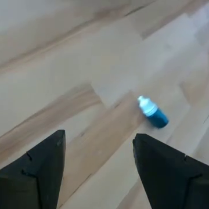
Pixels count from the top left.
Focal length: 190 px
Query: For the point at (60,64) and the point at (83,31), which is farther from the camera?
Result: point at (83,31)
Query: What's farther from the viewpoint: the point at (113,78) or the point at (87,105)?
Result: point at (113,78)
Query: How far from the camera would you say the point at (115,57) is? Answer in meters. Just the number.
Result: 0.29
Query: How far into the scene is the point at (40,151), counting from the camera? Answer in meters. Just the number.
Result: 0.07
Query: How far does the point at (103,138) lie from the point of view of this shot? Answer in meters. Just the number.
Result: 0.25
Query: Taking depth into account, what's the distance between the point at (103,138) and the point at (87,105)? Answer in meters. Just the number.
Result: 0.05
